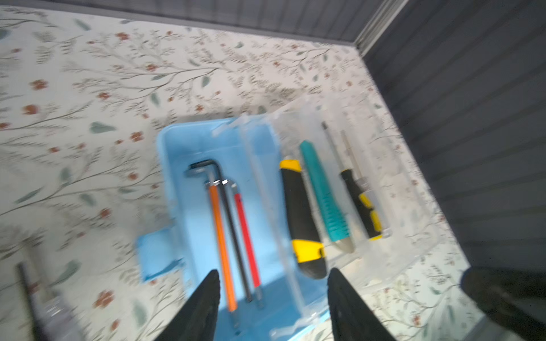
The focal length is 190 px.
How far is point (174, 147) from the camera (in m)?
0.269
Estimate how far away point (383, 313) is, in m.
0.324
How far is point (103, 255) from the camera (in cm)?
23.2
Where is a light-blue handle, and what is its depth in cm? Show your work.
Pixel: (332, 216)
Edge pixels: (305, 140), (341, 239)
Apparent size = √((341 - 305)² + (239 - 140)²) = 105 px
Real size ≈ 13.9 cm
Depth = focal length × real size / apparent size = 190 × 13.9 / 105 = 25.2 cm
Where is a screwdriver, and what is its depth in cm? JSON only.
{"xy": [364, 207], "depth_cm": 22.3}
